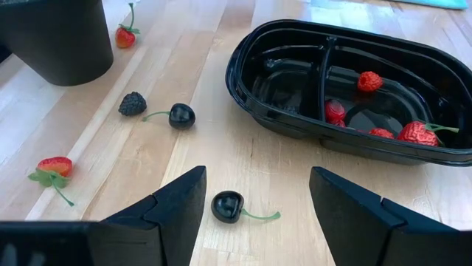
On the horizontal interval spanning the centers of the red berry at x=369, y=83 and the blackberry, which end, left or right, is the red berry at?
Right.
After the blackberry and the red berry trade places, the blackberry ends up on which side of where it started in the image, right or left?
Right.
